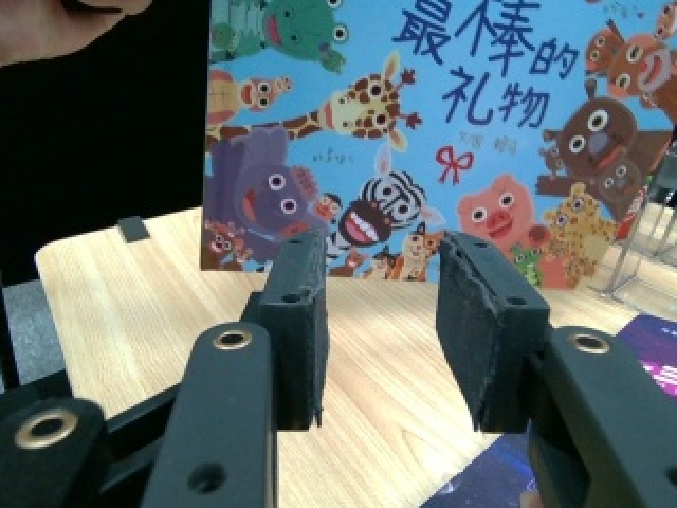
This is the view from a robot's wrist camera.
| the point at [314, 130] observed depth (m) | 0.241 |
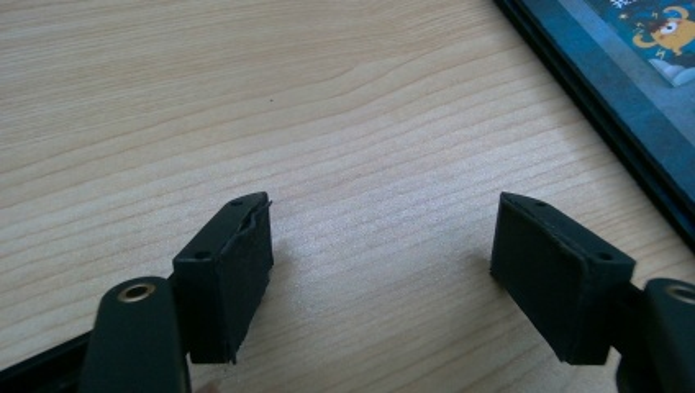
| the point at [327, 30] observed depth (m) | 0.160 |
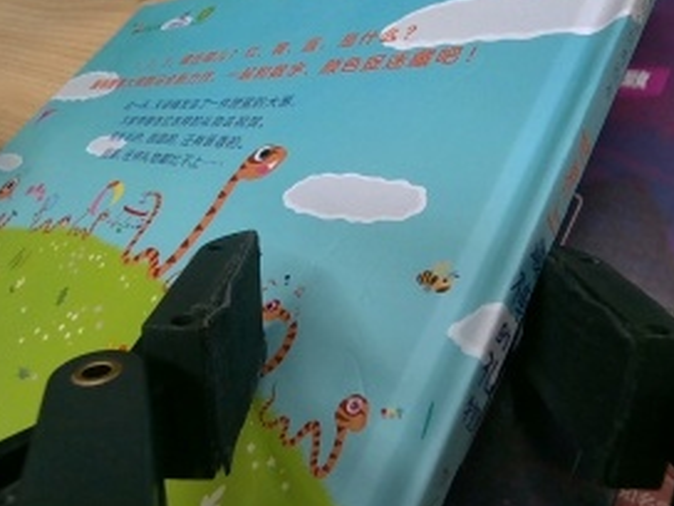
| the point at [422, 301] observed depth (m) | 0.083 |
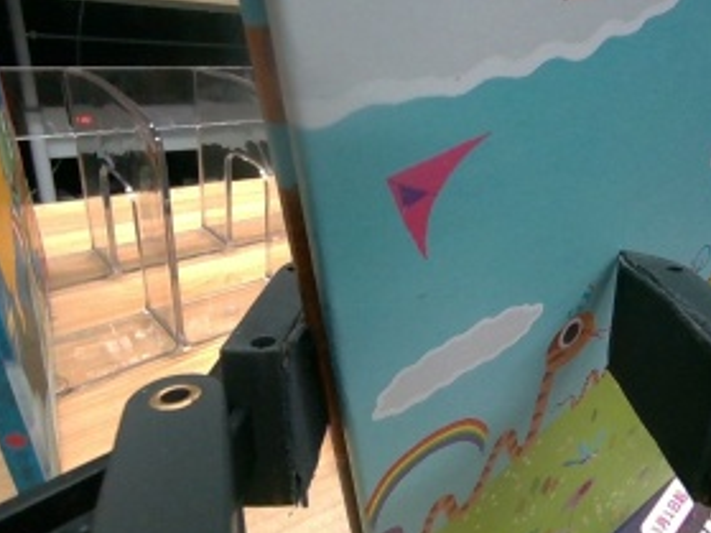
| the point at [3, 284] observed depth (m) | 0.198 |
